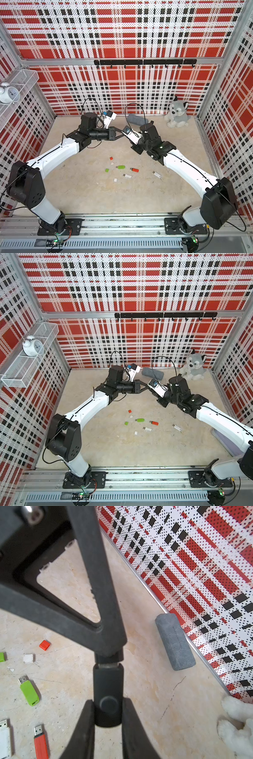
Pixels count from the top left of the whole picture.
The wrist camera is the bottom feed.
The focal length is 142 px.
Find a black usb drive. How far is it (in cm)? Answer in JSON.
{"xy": [108, 685], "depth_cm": 8.6}
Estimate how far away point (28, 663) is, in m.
0.294
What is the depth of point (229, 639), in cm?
43.5
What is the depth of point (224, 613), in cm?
41.6
